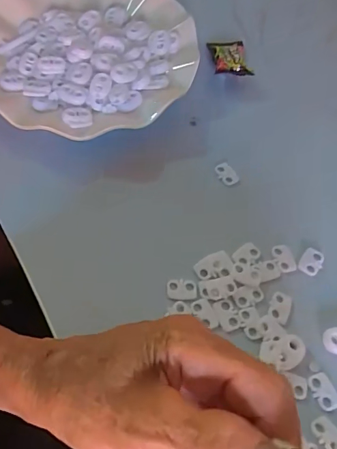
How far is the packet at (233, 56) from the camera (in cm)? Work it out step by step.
Edges: (206, 43), (253, 75)
Physical span ≈ 4.7 cm
Span in the image = √((253 - 206)² + (75 - 43)²) = 57 px
Focal length ≈ 420 px
Distance from the camera = focal length · physical span / span in the image = 420 · 4.7 / 57 = 34.6 cm
